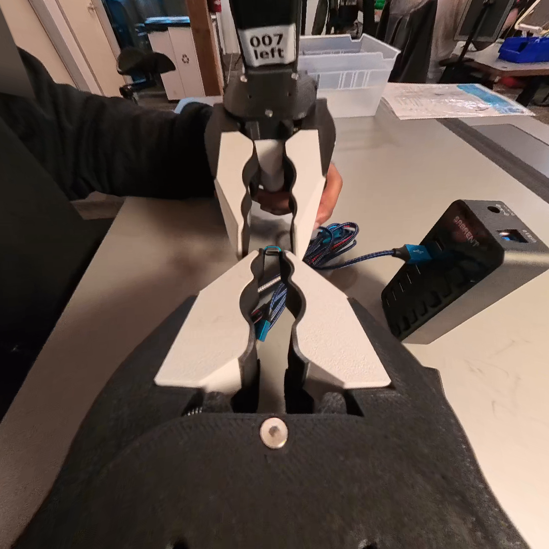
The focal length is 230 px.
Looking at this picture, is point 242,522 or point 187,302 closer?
point 242,522

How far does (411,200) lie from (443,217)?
7.80 inches

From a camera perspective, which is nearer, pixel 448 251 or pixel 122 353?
pixel 448 251

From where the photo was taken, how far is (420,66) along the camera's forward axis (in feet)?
5.17

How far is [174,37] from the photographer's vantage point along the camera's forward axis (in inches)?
107.89

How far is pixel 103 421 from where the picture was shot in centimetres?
5.5

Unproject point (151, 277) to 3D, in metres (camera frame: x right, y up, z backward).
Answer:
(-0.127, -0.003, -0.238)

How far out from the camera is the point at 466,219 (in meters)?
0.13

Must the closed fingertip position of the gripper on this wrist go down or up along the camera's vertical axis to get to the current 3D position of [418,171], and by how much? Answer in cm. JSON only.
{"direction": "up", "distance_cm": 14.5}

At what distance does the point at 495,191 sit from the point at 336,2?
448.2cm

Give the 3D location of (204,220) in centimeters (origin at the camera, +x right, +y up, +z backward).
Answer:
(-9.0, 7.0, -29.5)

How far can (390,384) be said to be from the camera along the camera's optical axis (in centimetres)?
6.5

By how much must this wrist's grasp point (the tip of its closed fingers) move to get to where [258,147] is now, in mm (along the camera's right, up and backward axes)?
(-12, 93, -38)

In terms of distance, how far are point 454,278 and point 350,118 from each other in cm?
49.9

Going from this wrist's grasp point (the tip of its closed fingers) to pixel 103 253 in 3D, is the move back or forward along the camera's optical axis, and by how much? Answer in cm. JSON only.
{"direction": "forward", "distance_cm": 10.7}

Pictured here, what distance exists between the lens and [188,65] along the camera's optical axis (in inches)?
115.10

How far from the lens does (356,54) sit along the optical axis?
1.331ft

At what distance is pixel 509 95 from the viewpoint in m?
2.95

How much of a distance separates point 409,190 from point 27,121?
18.28 inches

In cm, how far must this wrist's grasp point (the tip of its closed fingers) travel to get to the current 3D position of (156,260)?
16.3

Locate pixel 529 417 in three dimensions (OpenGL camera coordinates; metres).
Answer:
(0.174, -0.098, -0.157)

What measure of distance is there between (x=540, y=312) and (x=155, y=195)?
0.45m

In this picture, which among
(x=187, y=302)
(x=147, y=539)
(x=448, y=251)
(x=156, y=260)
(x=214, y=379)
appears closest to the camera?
(x=147, y=539)

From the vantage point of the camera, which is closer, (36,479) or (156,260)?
(36,479)

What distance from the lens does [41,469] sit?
0.476ft

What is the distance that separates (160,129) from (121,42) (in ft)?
15.03

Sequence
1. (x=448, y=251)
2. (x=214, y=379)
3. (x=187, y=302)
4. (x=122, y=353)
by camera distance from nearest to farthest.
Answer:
1. (x=214, y=379)
2. (x=187, y=302)
3. (x=448, y=251)
4. (x=122, y=353)
